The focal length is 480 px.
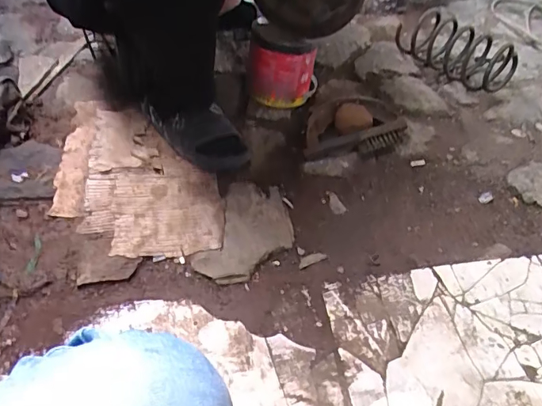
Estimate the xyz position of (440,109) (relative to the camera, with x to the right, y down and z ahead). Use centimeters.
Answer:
(38.3, -21.1, 106.5)

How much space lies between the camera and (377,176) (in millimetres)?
944

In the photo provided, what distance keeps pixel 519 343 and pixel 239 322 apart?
1.412 ft

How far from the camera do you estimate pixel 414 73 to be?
1.155 m

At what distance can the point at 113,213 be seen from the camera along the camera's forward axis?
837 mm

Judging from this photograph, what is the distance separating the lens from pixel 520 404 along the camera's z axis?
0.662 metres

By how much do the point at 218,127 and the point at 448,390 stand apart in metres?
0.588

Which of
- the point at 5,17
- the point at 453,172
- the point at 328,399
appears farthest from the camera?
the point at 5,17

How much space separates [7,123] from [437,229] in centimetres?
82.5

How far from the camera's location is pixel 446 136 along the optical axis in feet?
3.300

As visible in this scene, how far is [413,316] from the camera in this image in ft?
2.468

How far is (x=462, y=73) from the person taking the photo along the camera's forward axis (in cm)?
113.6

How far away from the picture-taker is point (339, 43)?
3.936 ft

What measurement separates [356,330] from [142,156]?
510 mm

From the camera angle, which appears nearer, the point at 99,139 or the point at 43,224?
the point at 43,224

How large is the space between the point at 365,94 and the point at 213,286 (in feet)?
1.848

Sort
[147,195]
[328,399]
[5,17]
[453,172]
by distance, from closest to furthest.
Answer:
1. [328,399]
2. [147,195]
3. [453,172]
4. [5,17]

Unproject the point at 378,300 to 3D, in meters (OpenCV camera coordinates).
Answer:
(0.175, 0.158, 0.775)

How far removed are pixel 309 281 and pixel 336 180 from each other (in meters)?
0.229

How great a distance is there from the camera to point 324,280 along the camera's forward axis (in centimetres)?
79.5

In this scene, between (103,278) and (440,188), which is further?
(440,188)

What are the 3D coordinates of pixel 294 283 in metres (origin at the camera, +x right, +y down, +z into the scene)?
(0.039, 0.134, 0.793)

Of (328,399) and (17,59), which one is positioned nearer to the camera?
(328,399)
